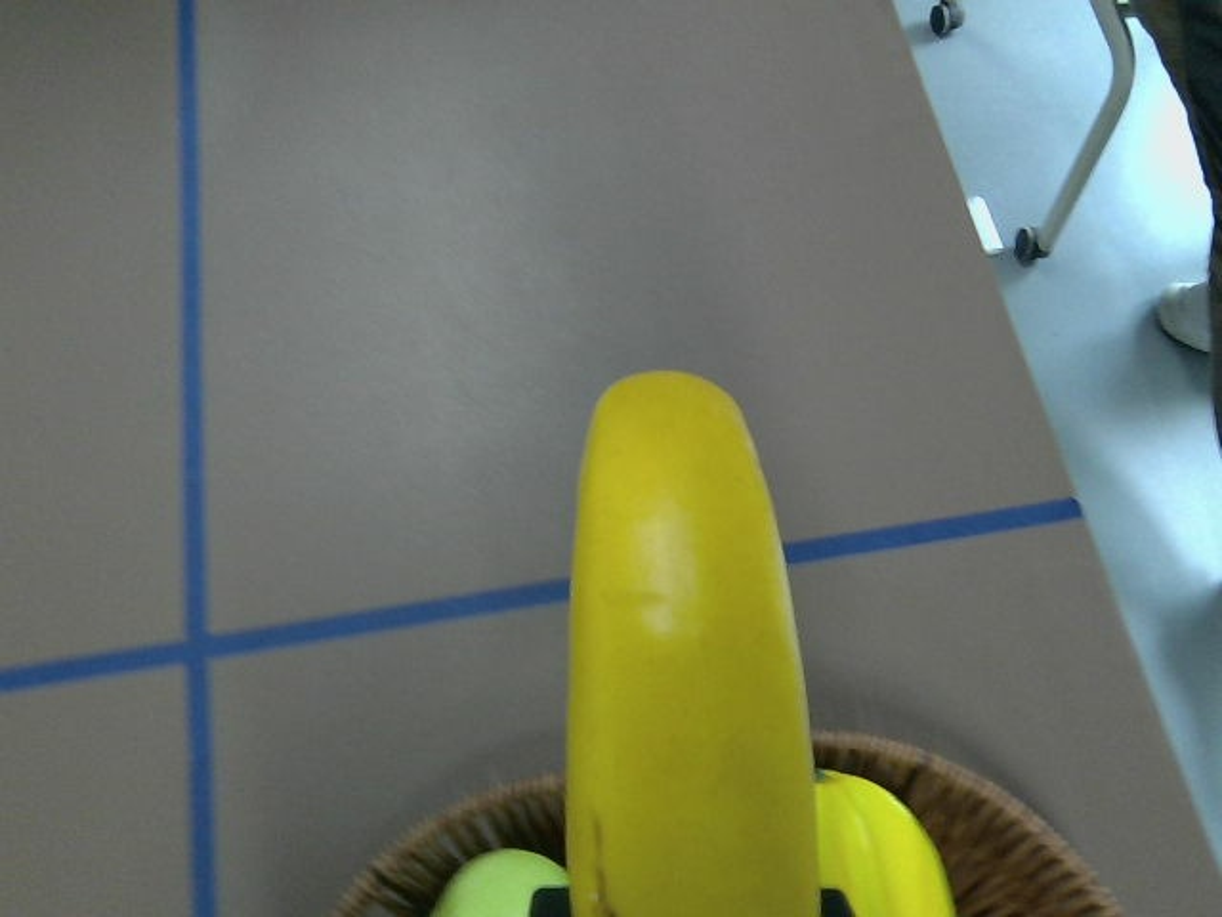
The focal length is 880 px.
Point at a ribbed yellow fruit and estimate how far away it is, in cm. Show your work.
Pixel: (690, 725)
Edge pixels: (571, 644), (797, 644)
Size in the image = 797 - 571 = 226 px
Physical size ≈ 3.6 cm
Depth = focal length × physical size / size in the image = 880 × 3.6 / 226 = 14.0 cm
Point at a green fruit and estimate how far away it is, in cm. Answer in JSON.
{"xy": [493, 887], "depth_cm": 28.8}
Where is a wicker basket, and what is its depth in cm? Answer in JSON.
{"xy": [1007, 860], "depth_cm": 31.9}
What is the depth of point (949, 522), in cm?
39.8
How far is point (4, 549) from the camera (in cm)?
39.5
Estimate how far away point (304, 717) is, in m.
0.371
